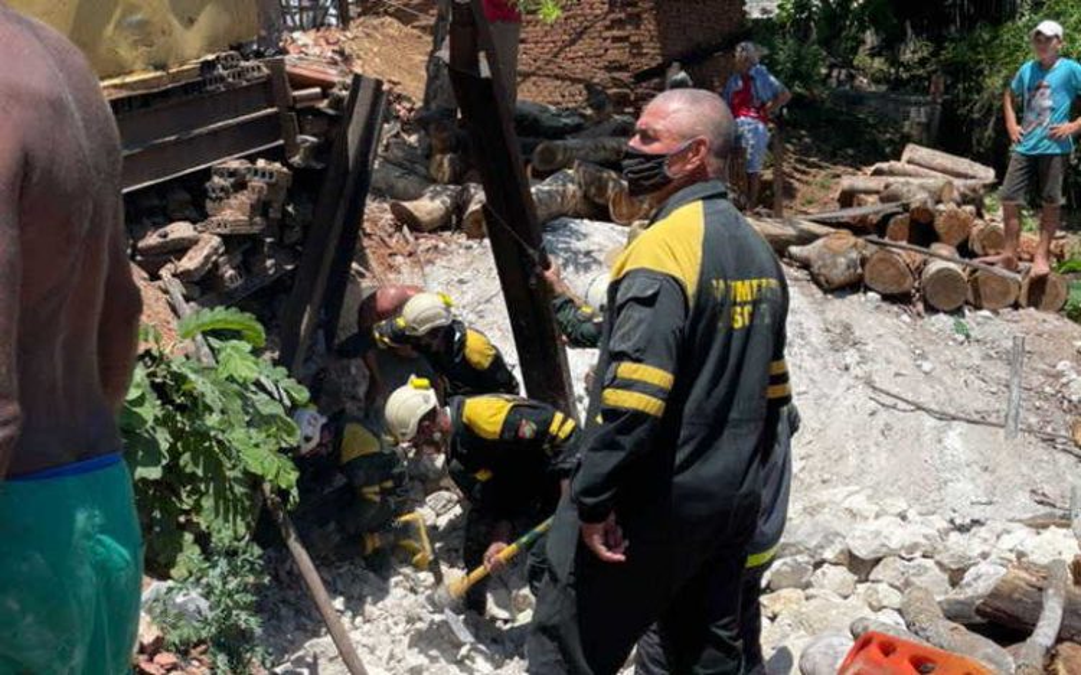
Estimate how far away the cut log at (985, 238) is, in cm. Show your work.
Opposite edges: (981, 220), (981, 257)
Real size ≈ 26.5 cm
Size in pixels = 257 - 220 = 37 px
Focal length ≈ 1370 px
Distance from the camera = focal length × real size / size in pixels = 1370 × 26.5 / 37 = 981.2 cm
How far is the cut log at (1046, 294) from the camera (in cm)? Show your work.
Opposite edges: (1020, 292), (1068, 292)
Real size ≈ 32.9 cm
Size in pixels = 1068 - 1020 = 48 px
Distance from the camera = focal length × real size / size in pixels = 1370 × 32.9 / 48 = 939.0 cm
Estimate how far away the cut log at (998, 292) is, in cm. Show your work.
Opposite edges: (970, 289), (1021, 289)
Real size ≈ 34.0 cm
Size in pixels = 1021 - 970 = 51 px
Distance from the camera = focal length × real size / size in pixels = 1370 × 34.0 / 51 = 913.3 cm
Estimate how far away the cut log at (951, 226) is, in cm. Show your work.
Opposite edges: (952, 204), (952, 247)
Real size ≈ 31.3 cm
Size in pixels = 247 - 204 = 43 px
Distance from the camera = focal length × real size / size in pixels = 1370 × 31.3 / 43 = 997.2 cm
